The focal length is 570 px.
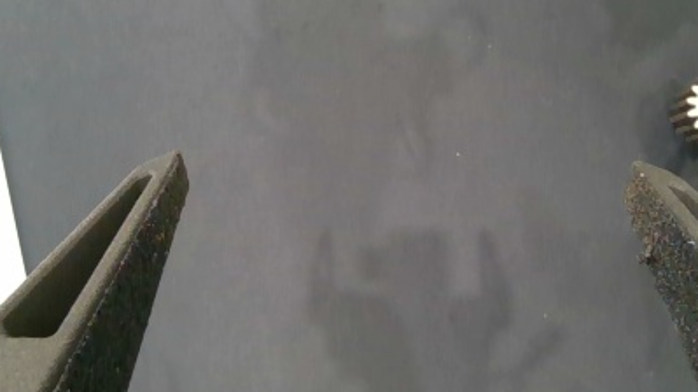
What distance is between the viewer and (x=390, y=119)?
389mm

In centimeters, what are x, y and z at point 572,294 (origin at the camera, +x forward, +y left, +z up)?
(37.6, -14.9, -6.6)

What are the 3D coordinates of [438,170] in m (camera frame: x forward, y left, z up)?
(0.386, -0.061, 0.017)

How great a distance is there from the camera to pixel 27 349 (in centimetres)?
7.4

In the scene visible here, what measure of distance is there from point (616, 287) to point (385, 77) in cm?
20.9

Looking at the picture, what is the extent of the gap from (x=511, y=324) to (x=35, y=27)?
1.306ft

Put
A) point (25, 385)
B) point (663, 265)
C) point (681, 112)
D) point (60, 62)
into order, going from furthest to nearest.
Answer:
1. point (60, 62)
2. point (681, 112)
3. point (663, 265)
4. point (25, 385)

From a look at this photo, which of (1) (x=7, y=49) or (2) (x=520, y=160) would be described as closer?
(2) (x=520, y=160)

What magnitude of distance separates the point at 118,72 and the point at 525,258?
1.027ft

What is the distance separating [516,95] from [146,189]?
321 mm

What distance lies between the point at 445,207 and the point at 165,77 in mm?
217

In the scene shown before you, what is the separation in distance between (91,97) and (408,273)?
257 millimetres

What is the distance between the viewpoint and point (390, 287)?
38.8 centimetres

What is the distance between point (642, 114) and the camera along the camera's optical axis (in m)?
0.373

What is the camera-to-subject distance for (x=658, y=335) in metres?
0.370

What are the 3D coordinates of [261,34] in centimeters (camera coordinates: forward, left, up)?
(39.8, 6.1, 11.4)

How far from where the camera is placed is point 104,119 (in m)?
0.407

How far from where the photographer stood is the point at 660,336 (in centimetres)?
36.9

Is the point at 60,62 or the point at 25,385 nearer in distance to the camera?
the point at 25,385

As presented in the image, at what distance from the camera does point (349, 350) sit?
390 mm

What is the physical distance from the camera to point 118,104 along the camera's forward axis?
0.406 meters

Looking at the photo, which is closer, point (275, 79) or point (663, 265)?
point (663, 265)

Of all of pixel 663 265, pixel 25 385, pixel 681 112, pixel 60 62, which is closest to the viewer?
pixel 25 385
